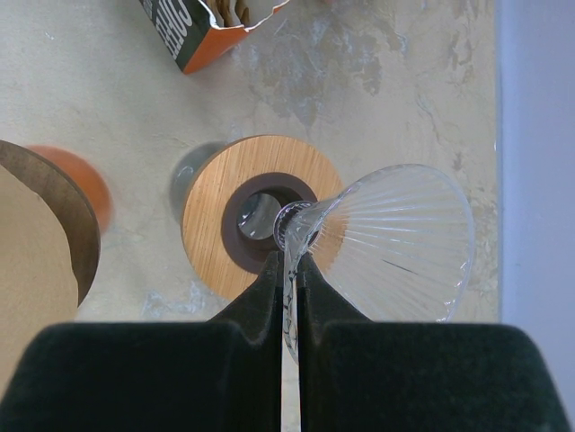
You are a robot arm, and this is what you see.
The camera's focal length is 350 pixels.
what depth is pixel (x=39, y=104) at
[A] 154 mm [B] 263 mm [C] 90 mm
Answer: B
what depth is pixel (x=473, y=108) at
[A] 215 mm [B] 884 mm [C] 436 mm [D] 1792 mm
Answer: C
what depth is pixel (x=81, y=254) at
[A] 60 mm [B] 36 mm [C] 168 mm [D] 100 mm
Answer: C
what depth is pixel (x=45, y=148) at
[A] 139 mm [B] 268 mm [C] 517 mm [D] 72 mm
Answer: B
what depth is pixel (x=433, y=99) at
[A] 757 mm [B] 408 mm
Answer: B
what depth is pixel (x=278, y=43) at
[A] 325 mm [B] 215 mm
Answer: A
